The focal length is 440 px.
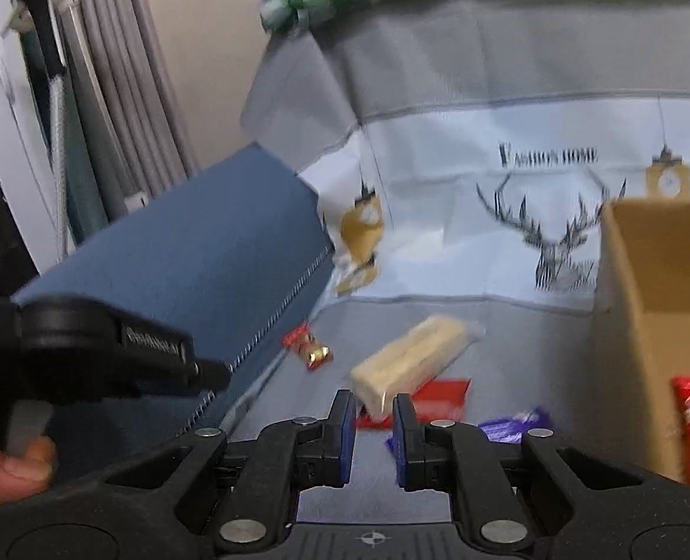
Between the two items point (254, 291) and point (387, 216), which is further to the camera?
point (387, 216)

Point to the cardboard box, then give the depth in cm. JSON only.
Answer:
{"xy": [623, 281], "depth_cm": 20.2}

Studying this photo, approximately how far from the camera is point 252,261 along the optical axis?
42.2cm

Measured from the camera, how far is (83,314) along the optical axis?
0.454 feet

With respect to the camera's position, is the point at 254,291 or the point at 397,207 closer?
the point at 254,291

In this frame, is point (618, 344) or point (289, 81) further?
point (289, 81)

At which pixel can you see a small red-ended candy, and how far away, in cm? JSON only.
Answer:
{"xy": [307, 347], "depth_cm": 43.0}

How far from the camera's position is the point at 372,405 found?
12.73 inches

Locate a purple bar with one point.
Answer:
[514, 424]

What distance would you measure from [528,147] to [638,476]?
0.51m

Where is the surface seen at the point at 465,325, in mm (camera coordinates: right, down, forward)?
(105, 40, 377)

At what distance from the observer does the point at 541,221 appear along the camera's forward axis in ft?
1.66

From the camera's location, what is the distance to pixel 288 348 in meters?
0.46

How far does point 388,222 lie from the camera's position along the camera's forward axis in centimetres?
58.3

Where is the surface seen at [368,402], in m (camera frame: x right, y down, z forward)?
(0.017, 0.092, 0.326)

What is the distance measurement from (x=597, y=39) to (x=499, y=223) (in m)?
0.28

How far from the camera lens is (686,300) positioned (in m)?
0.29

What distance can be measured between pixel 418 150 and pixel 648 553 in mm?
544

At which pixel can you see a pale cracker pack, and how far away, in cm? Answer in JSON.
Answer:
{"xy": [408, 356], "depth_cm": 34.2}

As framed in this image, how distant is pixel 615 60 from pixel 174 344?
0.55 metres

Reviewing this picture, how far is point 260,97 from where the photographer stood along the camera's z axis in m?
0.59
